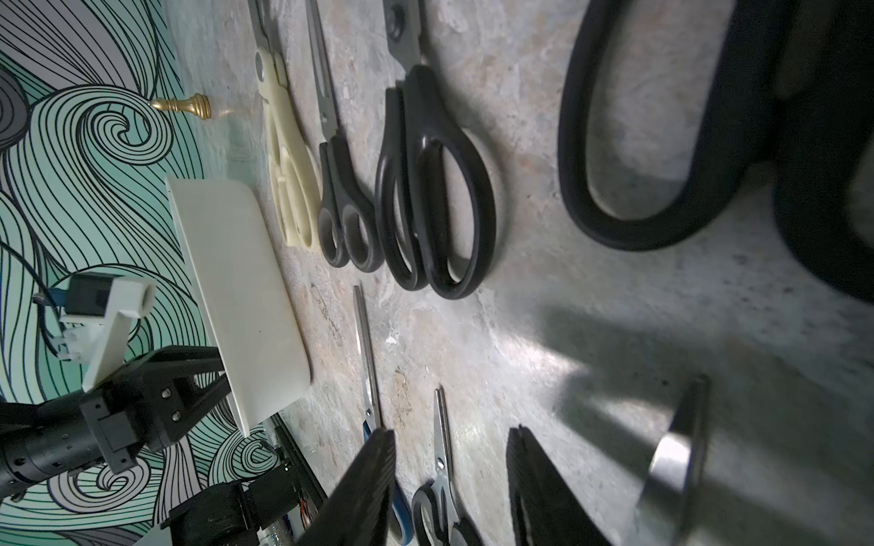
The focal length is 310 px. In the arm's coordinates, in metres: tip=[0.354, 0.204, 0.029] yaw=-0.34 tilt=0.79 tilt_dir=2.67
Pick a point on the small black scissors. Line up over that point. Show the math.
Small black scissors: pixel (423, 129)
Where the gripper would land: (503, 393)
Offset right in the image ~ -0.032 m
Offset up in the image ~ 0.085 m
Image right, in the arm's axes = (cos(yaw), sin(yaw)) = (cos(-0.34), sin(-0.34)) = (0.943, -0.333)
Image up, in the arm's axes = (-sin(yaw), cos(yaw)) = (0.333, 0.943)
Move = offset right * image right + offset up * image up = -0.032 * (0.943, -0.333) + 0.085 * (0.333, 0.943) = (-0.002, 0.091) m
Target = tip + move = (0.354, 0.204) + (-0.002, 0.091) = (0.352, 0.295) m
Distance to move = sqrt((-0.002)**2 + 0.091**2) = 0.091 m
Lined up already (within 0.02 m)? 0.091 >= 0.02, so no
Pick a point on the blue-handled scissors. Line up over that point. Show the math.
Blue-handled scissors: pixel (402, 522)
Where the gripper would land: (503, 393)
Offset right in the image ~ -0.065 m
Offset up in the image ~ -0.140 m
Image right, in the arm's axes = (cos(yaw), sin(yaw)) = (cos(-0.34), sin(-0.34)) = (0.943, -0.333)
Image up, in the arm's axes = (-sin(yaw), cos(yaw)) = (0.333, 0.943)
Move = offset right * image right + offset up * image up = -0.065 * (0.943, -0.333) + (-0.140) * (0.333, 0.943) = (-0.108, -0.110) m
Target = tip + move = (0.354, 0.204) + (-0.108, -0.110) = (0.246, 0.094) m
Distance to move = sqrt((-0.108)**2 + (-0.110)**2) = 0.154 m
Lined up already (within 0.02 m)? 0.154 >= 0.02, so no
